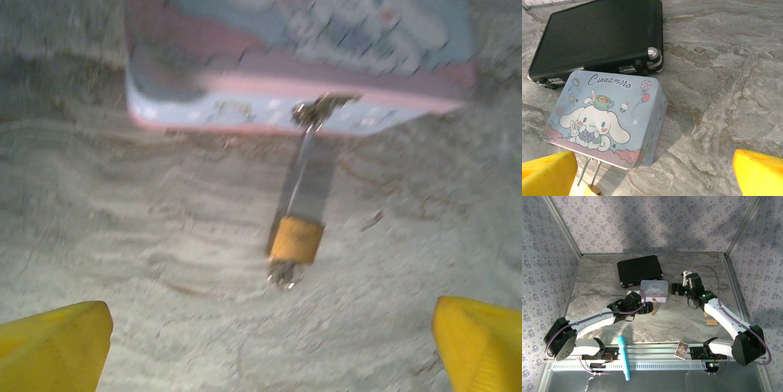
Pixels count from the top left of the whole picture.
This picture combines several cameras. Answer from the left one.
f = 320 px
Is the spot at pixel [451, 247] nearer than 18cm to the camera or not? nope
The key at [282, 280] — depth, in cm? about 19.3cm
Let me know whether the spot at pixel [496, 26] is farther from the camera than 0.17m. yep
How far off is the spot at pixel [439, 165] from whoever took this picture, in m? about 0.262m
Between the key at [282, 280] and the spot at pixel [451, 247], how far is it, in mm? about 155mm
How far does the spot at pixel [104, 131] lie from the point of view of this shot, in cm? about 15.9cm
